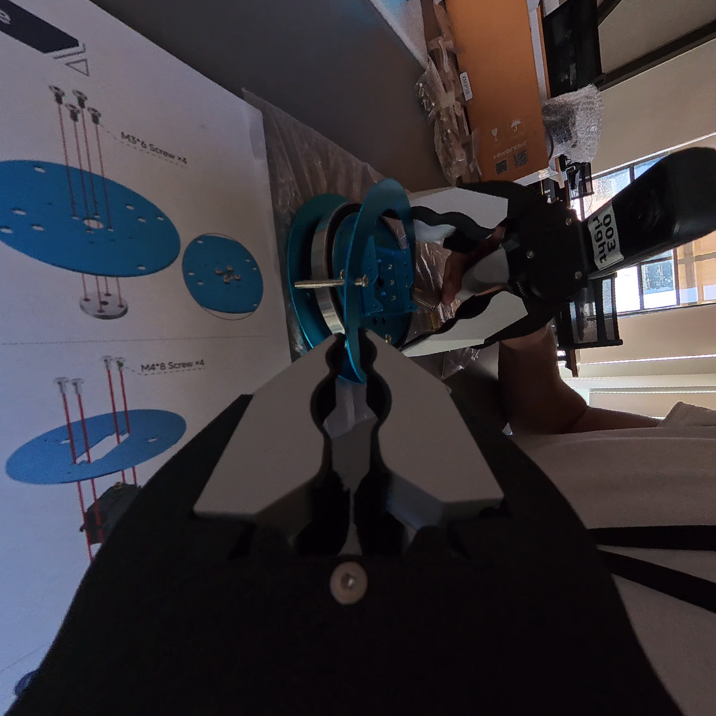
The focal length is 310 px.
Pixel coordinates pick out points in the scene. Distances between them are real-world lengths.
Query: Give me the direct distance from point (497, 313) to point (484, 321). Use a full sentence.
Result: Taking depth into account, point (497, 313) and point (484, 321) are 0.5 inches apart.
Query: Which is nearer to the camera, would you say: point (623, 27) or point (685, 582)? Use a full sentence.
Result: Comparing how far point (623, 27) and point (685, 582) are from the camera, the nearer is point (685, 582).
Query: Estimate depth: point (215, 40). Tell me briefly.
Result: The camera is separated from point (215, 40) by 5.6 inches.
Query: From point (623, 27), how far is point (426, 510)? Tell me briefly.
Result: Between point (623, 27) and point (426, 510), the distance is 292.4 inches.
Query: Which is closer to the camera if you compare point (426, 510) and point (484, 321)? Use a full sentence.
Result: From the camera's viewpoint, the closer of point (426, 510) and point (484, 321) is point (426, 510).
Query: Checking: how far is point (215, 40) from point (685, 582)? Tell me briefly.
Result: Point (215, 40) and point (685, 582) sit about 15.6 inches from each other.
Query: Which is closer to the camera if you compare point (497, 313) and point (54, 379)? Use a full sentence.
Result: Of point (497, 313) and point (54, 379), the camera is closer to point (54, 379).
